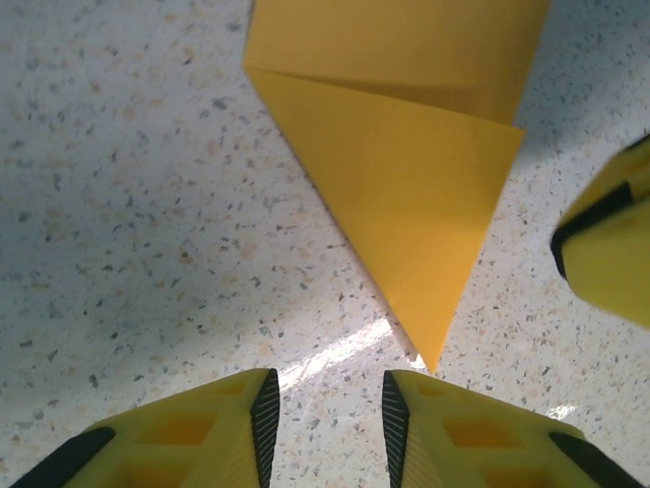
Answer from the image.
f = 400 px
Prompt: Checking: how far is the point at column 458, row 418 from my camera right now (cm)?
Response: 6.9 centimetres

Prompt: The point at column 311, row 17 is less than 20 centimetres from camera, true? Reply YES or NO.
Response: YES

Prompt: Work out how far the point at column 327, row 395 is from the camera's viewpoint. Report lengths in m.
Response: 0.150 metres

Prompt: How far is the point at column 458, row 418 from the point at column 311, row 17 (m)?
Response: 0.134 metres

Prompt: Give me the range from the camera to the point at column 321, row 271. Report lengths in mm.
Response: 146 millimetres

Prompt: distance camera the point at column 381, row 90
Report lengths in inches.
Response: 5.8 inches

